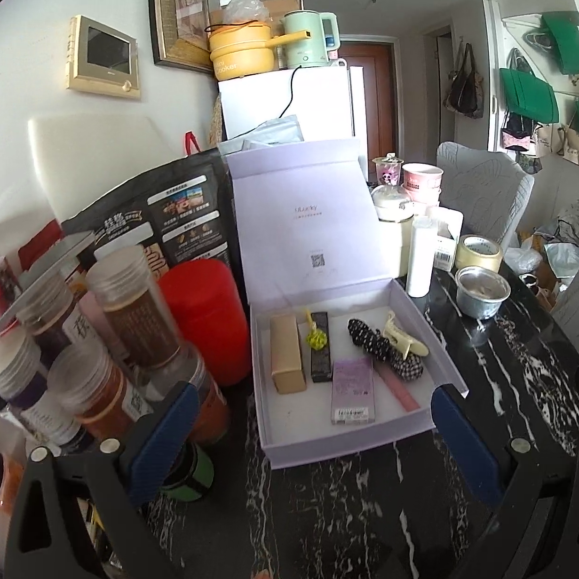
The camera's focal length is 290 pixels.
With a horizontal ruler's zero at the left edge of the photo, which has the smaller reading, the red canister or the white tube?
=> the red canister
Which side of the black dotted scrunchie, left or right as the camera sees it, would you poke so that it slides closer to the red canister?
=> right
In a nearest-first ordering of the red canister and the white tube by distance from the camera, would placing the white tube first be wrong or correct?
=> wrong
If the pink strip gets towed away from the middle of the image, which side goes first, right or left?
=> right
